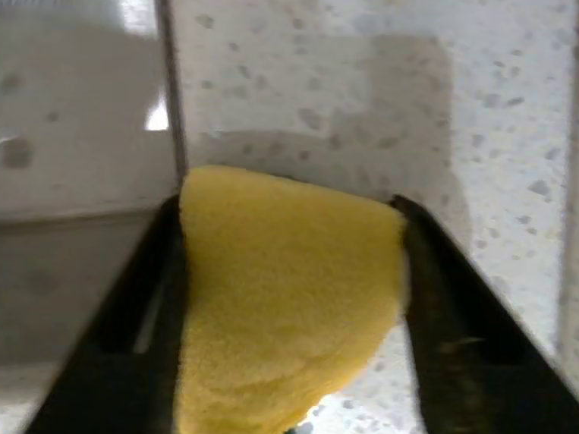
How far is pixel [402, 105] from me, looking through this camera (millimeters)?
It's about 118 millimeters away.
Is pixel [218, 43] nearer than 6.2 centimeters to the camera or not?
No.
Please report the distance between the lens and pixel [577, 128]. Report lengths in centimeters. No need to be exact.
About 12 centimeters.
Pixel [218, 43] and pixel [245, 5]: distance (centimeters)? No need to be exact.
That's roughly 1 centimeter.
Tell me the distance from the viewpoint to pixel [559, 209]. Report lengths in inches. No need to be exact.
5 inches or so.
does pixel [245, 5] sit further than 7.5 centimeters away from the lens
Yes.
